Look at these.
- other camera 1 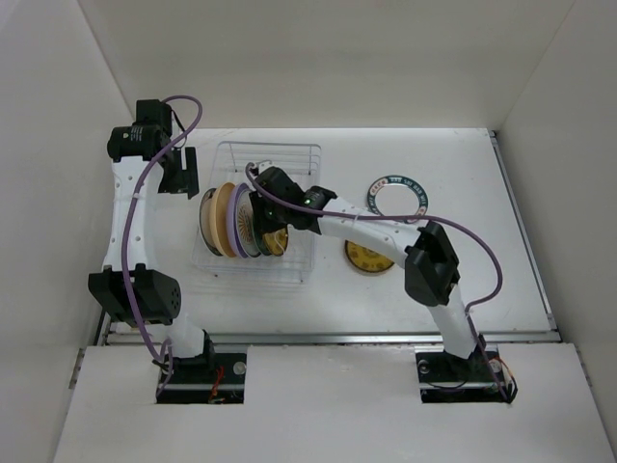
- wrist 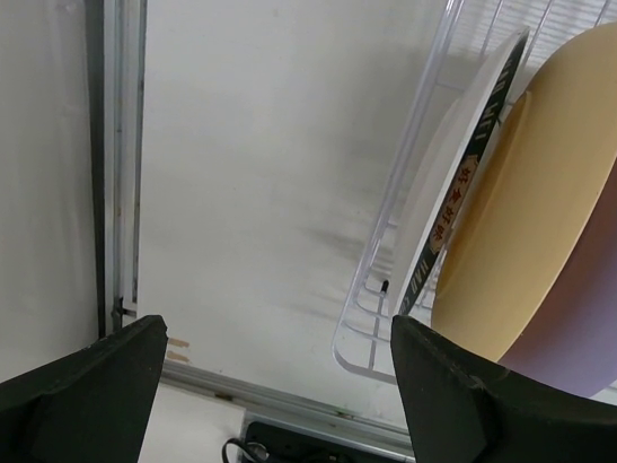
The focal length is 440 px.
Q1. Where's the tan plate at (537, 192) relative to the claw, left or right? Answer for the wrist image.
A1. right

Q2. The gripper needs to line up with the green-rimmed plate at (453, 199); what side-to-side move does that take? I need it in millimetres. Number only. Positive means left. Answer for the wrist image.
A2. -79

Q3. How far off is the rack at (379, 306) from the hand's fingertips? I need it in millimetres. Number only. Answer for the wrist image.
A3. 272

